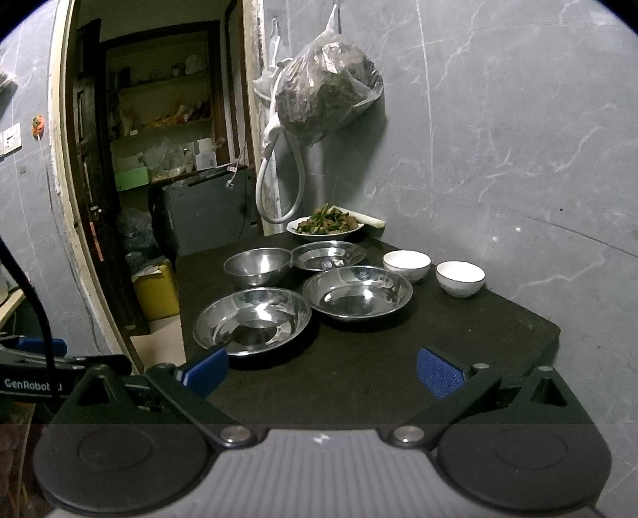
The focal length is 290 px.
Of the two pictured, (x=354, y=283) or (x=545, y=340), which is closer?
(x=545, y=340)

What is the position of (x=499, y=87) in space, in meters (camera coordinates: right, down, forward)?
(0.240, -0.263, 0.302)

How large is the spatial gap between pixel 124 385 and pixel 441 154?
20.14 inches

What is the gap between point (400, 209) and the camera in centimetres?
58.3

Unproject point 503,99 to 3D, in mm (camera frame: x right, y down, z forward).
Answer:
(243, -244, 303)

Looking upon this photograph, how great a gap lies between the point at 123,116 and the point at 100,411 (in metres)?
2.12

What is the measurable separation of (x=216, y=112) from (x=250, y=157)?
978 millimetres

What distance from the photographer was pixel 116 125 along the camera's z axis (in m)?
1.38

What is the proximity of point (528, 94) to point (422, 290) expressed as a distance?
0.34 meters

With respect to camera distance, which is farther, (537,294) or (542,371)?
(537,294)

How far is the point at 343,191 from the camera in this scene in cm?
78.0

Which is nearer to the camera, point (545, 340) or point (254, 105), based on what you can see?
point (545, 340)

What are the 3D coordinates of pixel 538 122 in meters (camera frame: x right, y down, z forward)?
(0.268, -0.196, 0.270)

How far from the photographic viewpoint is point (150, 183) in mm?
1712

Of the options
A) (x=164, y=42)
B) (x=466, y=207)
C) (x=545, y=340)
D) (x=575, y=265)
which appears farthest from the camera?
(x=164, y=42)

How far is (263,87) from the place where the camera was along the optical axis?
81.3cm

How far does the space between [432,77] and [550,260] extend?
0.34 metres

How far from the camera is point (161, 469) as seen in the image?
4.0cm

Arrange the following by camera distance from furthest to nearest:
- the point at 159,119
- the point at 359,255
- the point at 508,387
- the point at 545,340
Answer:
the point at 159,119
the point at 359,255
the point at 545,340
the point at 508,387

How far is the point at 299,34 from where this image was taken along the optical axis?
0.71 m

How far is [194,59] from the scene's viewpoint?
1429 mm

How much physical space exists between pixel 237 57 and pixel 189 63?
48.6 cm

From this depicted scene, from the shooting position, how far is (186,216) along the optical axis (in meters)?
1.20
